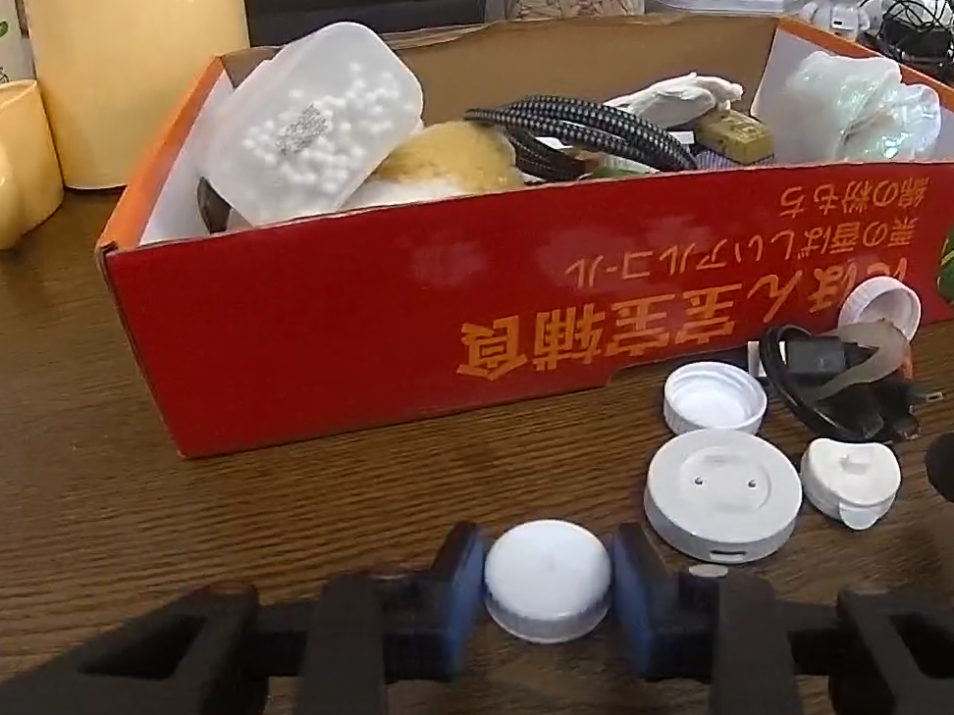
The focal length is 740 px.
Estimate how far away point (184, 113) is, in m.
0.244
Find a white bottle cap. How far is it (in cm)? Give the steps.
Location: (721, 495)
Endpoints: (645, 486), (800, 507)
Apparent span = √((800 − 645)² + (507 − 486)²) = 156 px
Real span ≈ 4.0 cm
Depth = focal length × real span ÷ apparent span = 740 × 4.0 ÷ 156 = 19.0 cm
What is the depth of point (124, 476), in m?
0.192
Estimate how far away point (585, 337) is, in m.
0.208
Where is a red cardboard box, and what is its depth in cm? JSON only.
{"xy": [361, 319], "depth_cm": 18.3}
